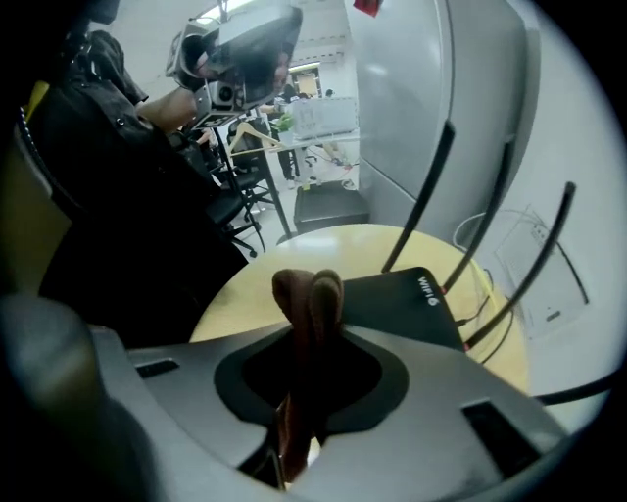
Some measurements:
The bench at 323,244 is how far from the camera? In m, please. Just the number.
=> 0.289
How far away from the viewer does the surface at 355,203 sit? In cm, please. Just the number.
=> 76.2
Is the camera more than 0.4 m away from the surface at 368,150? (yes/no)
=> yes
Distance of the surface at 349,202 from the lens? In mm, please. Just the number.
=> 773
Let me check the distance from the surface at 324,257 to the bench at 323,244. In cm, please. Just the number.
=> 3.1
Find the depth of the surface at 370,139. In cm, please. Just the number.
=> 55.7
